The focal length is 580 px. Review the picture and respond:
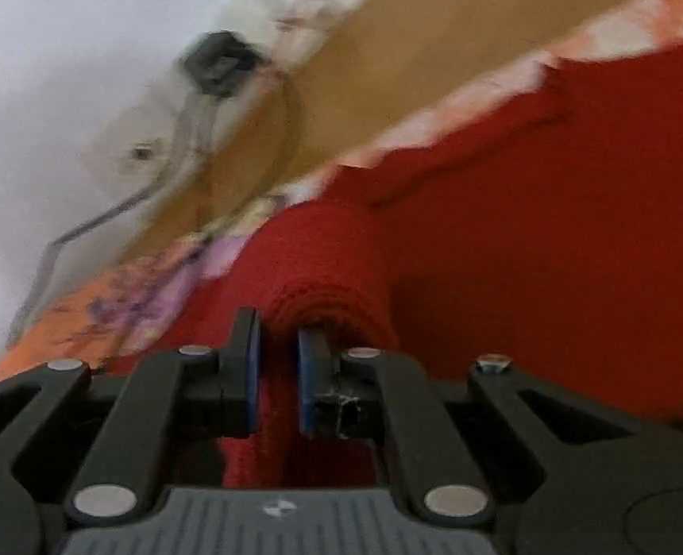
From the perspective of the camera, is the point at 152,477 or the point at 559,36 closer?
the point at 152,477

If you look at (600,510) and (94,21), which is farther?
(94,21)

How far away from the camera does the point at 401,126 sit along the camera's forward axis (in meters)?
0.38

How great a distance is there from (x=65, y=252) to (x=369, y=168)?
0.979 ft

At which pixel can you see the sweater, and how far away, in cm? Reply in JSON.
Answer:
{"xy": [642, 197], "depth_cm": 23.4}

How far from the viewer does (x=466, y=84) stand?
0.39 m

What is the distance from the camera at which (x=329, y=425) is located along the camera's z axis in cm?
10.0

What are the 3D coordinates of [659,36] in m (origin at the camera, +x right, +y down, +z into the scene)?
(0.195, -0.134, 0.298)

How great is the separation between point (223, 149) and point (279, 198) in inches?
5.80

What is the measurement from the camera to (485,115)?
335 millimetres

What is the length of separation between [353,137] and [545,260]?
0.22 m

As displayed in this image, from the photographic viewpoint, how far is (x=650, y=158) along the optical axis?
0.24 metres

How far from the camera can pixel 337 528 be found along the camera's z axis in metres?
0.06

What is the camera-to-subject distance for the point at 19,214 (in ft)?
1.50

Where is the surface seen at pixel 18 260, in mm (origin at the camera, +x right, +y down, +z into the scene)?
(-283, -8, 470)

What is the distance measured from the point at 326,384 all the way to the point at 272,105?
1.543 feet

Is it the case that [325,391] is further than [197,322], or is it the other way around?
[197,322]

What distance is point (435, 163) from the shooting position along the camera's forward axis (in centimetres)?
33.5
